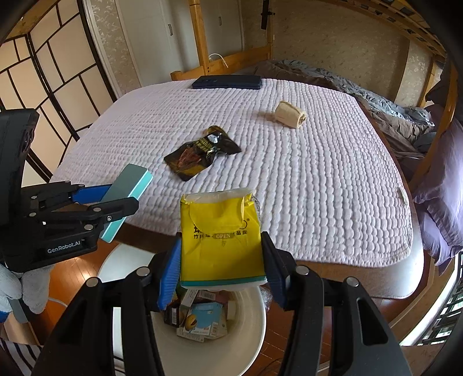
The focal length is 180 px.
Looking at the picture, what's the actual width of the yellow tissue pack located at x=220, y=226? (in inches) Roughly is fine.
2
Which is nearer in depth, the dark snack wrapper located at x=193, y=157 or the yellow tissue pack located at x=220, y=226?
yellow tissue pack
What's the z-distance of the teal box located at x=134, y=179 from the camera? (in inches) Roughly is fine.
7
